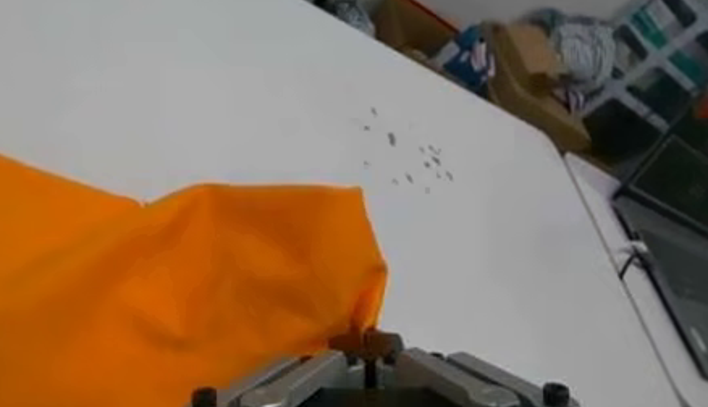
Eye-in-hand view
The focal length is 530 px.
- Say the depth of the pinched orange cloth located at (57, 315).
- 23.7 centimetres or so.
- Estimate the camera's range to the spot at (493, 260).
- That's 47.1 centimetres.
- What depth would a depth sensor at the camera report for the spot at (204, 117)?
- Maybe 34.2 centimetres.
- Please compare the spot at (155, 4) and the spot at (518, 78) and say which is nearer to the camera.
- The spot at (155, 4), I think.
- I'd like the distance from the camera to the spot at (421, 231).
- 42.6 centimetres from the camera.
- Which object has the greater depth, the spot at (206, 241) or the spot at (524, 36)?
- It would be the spot at (524, 36).
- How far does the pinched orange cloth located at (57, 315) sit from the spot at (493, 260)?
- Close to 34.9 centimetres.
